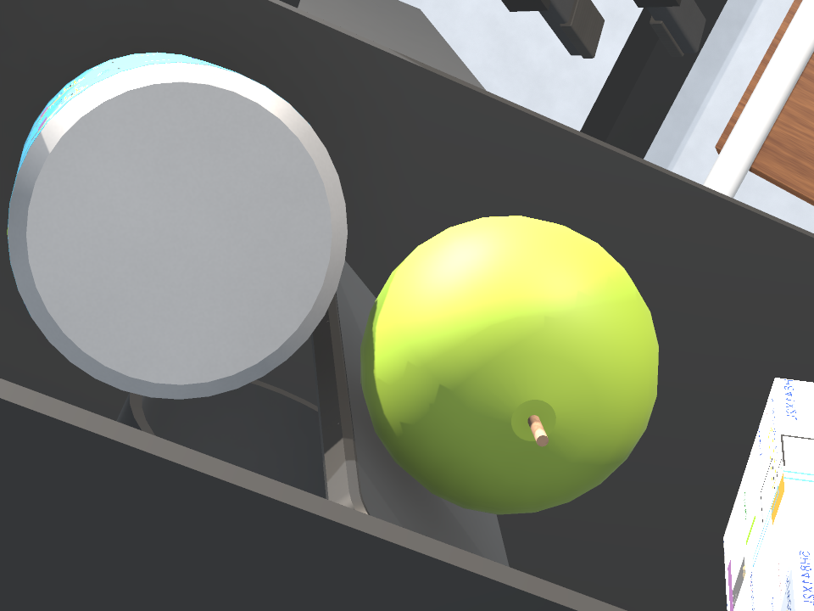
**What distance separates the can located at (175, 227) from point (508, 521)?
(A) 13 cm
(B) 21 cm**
B

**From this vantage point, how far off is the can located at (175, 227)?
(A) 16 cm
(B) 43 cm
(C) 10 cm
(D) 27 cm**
B

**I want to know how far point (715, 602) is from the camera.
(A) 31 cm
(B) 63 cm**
B

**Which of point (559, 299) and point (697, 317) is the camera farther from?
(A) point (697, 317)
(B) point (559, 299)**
A

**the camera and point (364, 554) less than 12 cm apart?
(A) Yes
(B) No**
B

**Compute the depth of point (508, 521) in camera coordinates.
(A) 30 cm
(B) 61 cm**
B

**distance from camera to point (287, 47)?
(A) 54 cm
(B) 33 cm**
A

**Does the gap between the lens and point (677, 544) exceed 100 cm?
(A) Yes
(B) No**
B

